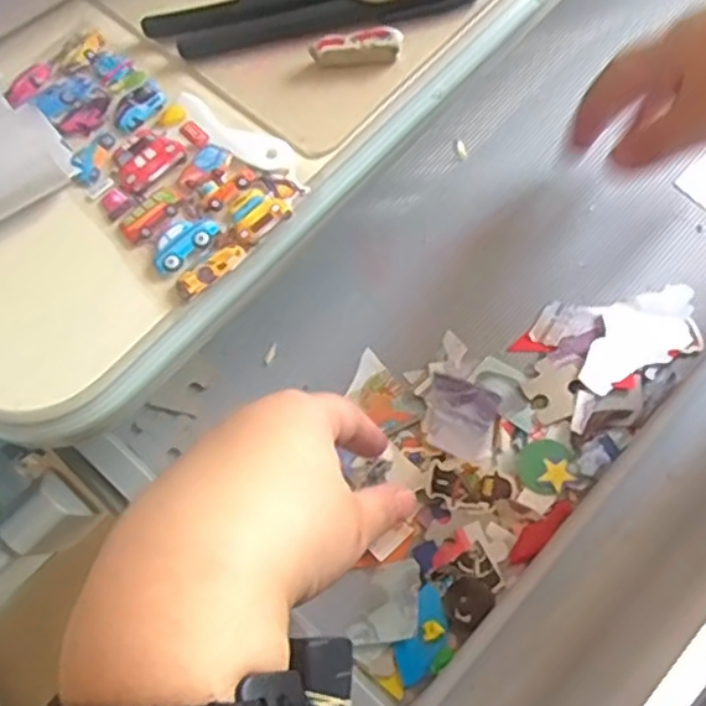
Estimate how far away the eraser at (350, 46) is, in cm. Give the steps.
Opposite edges: (309, 50), (403, 43)
True span: about 4.0 cm
Apparent span = sqrt((403 - 309)^2 + (50 - 43)^2) = 94 px
Focal length: about 760 px
Distance = focal length * true span / apparent span = 760 * 4.0 / 94 = 32.3 cm
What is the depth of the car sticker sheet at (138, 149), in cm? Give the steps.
Opposite edges: (66, 39), (255, 247)
True span: about 12.0 cm
Apparent span = sqrt((255 - 66)^2 + (247 - 39)^2) = 281 px
Distance = focal length * true span / apparent span = 760 * 12.0 / 281 = 32.5 cm
